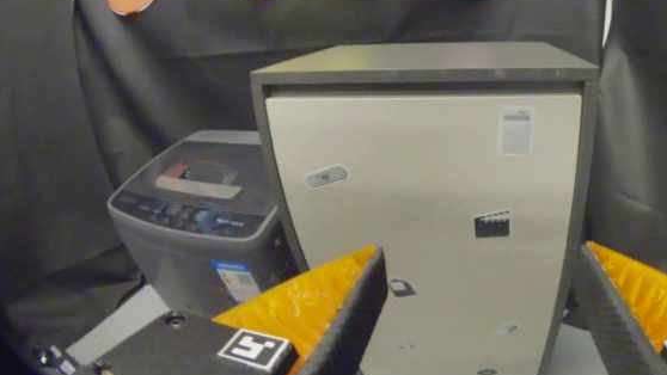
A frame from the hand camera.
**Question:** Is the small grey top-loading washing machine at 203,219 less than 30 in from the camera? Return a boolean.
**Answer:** True

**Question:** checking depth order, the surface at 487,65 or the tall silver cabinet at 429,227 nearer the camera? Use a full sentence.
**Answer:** Looking at the surface at 487,65 and the tall silver cabinet at 429,227, what sits nearer the lens is the surface at 487,65.

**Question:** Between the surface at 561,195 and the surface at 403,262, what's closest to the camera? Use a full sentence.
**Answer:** In the comparison between the surface at 561,195 and the surface at 403,262, the closer to the camera is the surface at 561,195.

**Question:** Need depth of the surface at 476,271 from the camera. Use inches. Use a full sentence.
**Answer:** The distance from the camera to the surface at 476,271 is 19.4 in.

